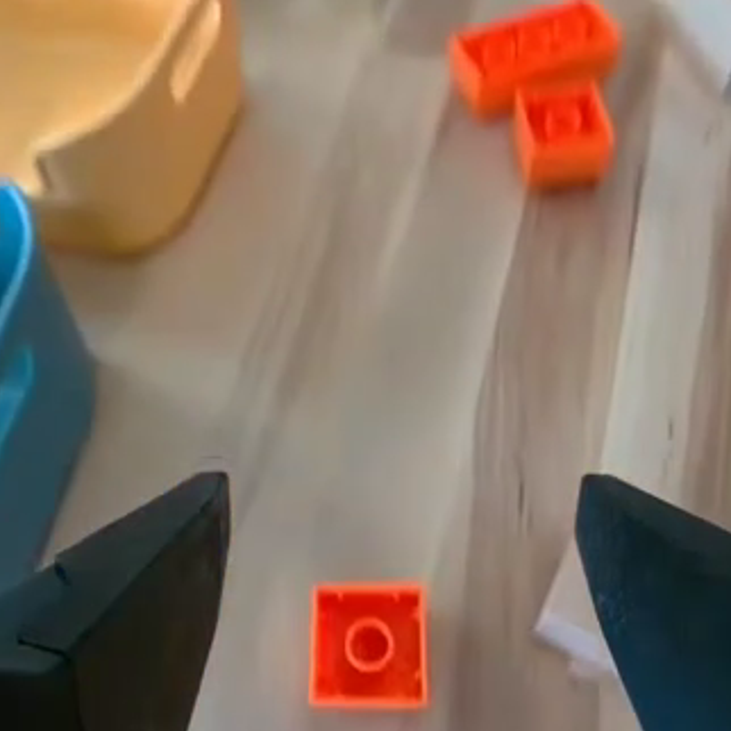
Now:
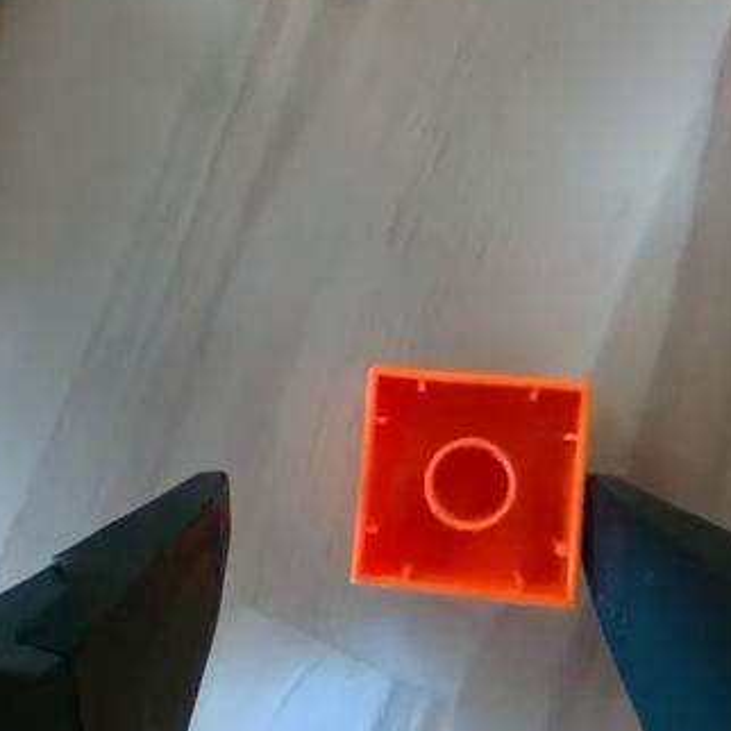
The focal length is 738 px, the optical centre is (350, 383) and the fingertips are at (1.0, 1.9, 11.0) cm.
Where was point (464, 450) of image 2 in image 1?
[364, 627]
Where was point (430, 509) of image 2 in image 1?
[349, 661]
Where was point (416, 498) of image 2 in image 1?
[341, 655]
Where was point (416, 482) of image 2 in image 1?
[341, 647]
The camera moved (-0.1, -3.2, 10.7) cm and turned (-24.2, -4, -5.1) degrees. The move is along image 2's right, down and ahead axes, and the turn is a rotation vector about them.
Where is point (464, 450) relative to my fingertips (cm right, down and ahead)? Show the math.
Same point in image 1: (364, 627)
Lens distortion: small
With the camera's turn undone = (364, 627) rotated by (24.2, 4, 5.1) degrees = (407, 310)
Parallax in y = 310 - 450 = -140 px
Pixels from centre = 310 - 383 = -73 px
Depth = (focal length * move down - pixels from centre * move ahead) / parallax = (738 * (-3.2) - (-73) * 10.7) / (-140) = (-2361.6 - (-781.1)) / (-140) = -1580.5 / (-140) = 11.3 cm
Right of the camera = (x - centre x) * depth / focal length = (464 - 350) * 11.3 / 738 = 1.7 cm
Down from the camera = (y - centre y) * depth / focal length = (450 - 383) * 11.3 / 738 = 1.0 cm
From the fingertips = (right, down, depth) - fingertips = (1.7, 1.0, 11.3) - (1.0, 1.9, 11.0) = (0.7, -0.9, 0.3) cm
Is that point where the fingertips would close? maybe
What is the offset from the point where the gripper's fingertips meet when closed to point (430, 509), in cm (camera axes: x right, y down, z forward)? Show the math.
Same point in image 1: (349, 661)
Lens distortion: small
With the camera's turn undone = (349, 661) rotated by (24.2, 4, 5.1) degrees = (390, 339)
Parallax in y = 339 - 509 = -170 px
Pixels from centre = 339 - 383 = -44 px
Depth = (focal length * move down - pixels from centre * move ahead) / parallax = (738 * (-3.2) - (-44) * 10.7) / (-170) = (-2361.6 - (-470.8)) / (-170) = -1890.8 / (-170) = 11.1 cm
Right of the camera = (x - centre x) * depth / focal length = (430 - 350) * 11.1 / 738 = 1.2 cm
Down from the camera = (y - centre y) * depth / focal length = (509 - 383) * 11.1 / 738 = 1.9 cm
From the fingertips = (right, down, depth) - fingertips = (1.2, 1.9, 11.1) - (1.0, 1.9, 11.0) = (0.2, 0.0, 0.1) cm
Is that point where the fingertips would close? yes
